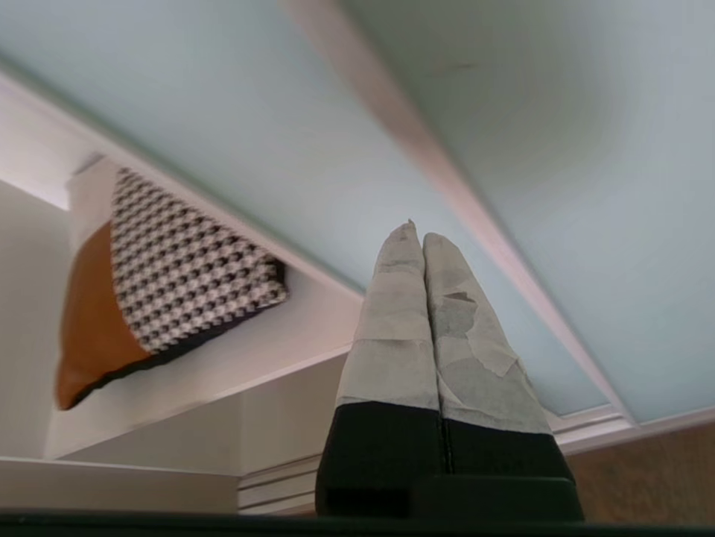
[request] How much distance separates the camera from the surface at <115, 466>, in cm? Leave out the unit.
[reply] 89.9
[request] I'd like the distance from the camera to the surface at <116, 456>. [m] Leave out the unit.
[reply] 0.906
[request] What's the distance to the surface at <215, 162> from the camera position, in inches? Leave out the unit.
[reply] 8.1
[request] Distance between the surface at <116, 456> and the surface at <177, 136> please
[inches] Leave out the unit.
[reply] 35.6
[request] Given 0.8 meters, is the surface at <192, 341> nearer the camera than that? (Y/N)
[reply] Y
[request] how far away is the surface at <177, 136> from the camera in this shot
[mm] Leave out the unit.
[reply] 191
